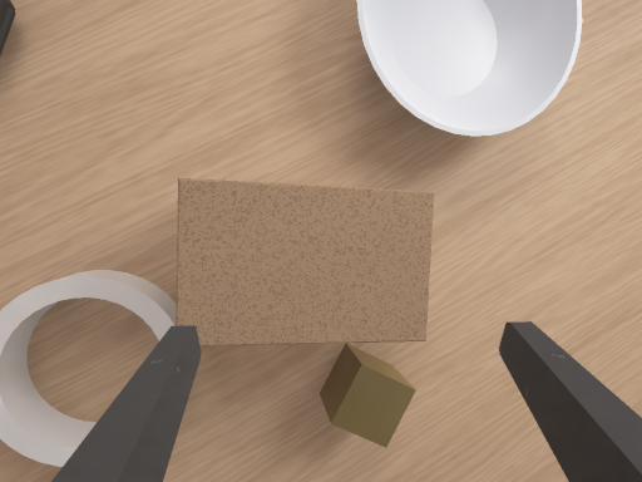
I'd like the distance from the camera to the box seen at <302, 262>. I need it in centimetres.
Roughly 15.4 cm.
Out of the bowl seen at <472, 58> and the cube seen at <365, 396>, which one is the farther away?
The bowl.
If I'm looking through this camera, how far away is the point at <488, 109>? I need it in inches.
Roughly 8.9 in.
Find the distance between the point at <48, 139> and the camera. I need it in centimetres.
Roughly 20.0 cm.
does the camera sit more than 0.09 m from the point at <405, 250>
Yes.
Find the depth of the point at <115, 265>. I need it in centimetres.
Roughly 21.0 cm.
